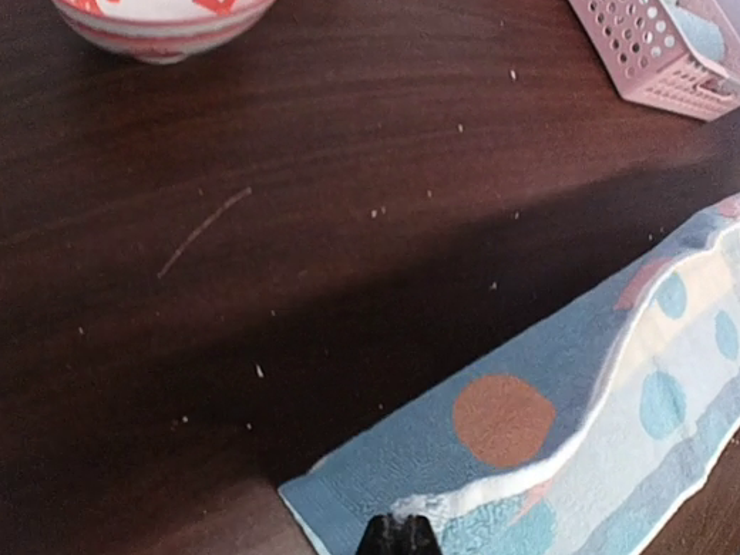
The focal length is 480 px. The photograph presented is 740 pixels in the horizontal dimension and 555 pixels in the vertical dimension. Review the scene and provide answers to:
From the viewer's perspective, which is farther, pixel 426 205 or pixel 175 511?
pixel 426 205

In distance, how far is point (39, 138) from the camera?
169 mm

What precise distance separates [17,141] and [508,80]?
284mm

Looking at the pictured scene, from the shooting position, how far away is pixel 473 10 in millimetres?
303

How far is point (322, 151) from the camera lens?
0.719 ft

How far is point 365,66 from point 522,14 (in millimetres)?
175

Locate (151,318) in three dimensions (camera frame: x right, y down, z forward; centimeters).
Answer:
(-8.3, 1.5, 16.9)

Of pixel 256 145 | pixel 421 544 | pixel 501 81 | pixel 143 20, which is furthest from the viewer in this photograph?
pixel 501 81

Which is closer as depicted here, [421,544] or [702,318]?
[421,544]

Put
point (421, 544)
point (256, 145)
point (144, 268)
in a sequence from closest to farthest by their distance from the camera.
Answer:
point (421, 544) < point (144, 268) < point (256, 145)

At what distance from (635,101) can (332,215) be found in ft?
1.01

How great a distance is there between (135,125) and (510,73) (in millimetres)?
235

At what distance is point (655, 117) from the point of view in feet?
1.20

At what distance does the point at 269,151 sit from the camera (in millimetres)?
209

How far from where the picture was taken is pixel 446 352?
0.21 metres

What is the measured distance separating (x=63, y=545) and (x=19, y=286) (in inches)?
3.85

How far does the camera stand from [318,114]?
0.737ft

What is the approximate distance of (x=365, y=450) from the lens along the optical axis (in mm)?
179

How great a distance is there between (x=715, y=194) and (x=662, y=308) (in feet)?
0.64

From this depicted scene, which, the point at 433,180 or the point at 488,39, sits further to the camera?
the point at 488,39

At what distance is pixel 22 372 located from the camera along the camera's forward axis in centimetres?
14.3

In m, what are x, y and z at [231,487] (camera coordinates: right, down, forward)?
(-0.052, 0.077, 0.161)

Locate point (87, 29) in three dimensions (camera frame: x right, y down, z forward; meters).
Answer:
(-0.107, -0.093, 0.142)
